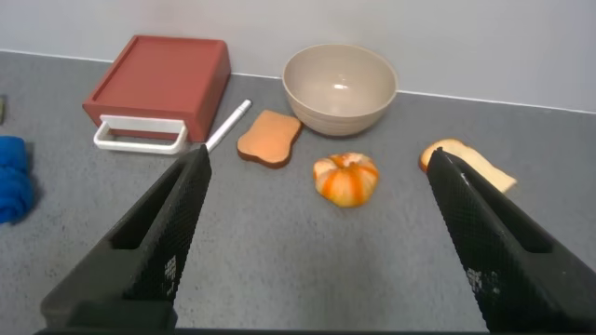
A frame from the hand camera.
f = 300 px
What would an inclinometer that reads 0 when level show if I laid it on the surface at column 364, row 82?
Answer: Approximately 58 degrees.
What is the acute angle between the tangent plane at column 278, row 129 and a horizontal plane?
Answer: Approximately 0 degrees.
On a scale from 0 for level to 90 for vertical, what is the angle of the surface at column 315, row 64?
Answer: Approximately 64 degrees.
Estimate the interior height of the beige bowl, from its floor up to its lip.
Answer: Approximately 8.1 cm.
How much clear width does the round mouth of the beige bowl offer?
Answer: Approximately 18.6 cm.
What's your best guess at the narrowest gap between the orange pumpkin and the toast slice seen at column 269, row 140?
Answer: Approximately 4.4 cm.
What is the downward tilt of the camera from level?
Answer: Approximately 54 degrees.
